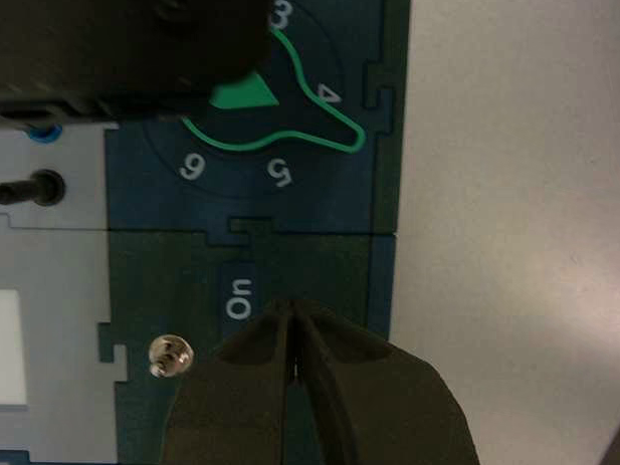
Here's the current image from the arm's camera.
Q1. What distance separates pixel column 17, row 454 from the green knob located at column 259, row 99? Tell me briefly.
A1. Estimated: 6.8 inches.

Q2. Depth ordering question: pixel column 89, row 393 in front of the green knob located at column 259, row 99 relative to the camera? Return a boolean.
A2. false

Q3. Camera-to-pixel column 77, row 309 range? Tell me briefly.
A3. About 6.3 inches from the camera.

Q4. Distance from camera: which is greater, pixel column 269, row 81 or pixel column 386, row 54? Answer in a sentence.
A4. That's pixel column 386, row 54.

